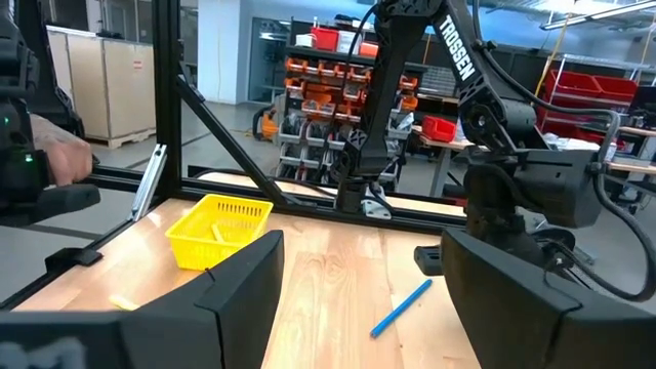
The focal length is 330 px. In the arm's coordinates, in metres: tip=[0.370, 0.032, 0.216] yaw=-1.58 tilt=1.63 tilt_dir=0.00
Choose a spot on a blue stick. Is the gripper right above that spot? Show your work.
Blue stick: at (387, 321)
Where the gripper would land: below the image
Gap right in the image ≈ 0.085 m
Gap up in the image ≈ 0.234 m
Image right, in the arm's axes = (cos(yaw), sin(yaw)) = (cos(-1.58), sin(-1.58)) = (-0.009, -1.000)
Image up, in the arm's axes = (-sin(yaw), cos(yaw)) = (1.000, -0.009)
Move = gap right * image right + gap up * image up = 0.085 * (-0.009, -1.000) + 0.234 * (1.000, -0.009) = (0.233, -0.087) m
Goal = tip + move = (0.370, 0.032) + (0.233, -0.087) = (0.603, -0.055) m
Length of the move = sqrt(0.233^2 + (-0.087)^2) = 0.249 m
Lined up (within 0.02 m)? 0.249 >= 0.02, so no
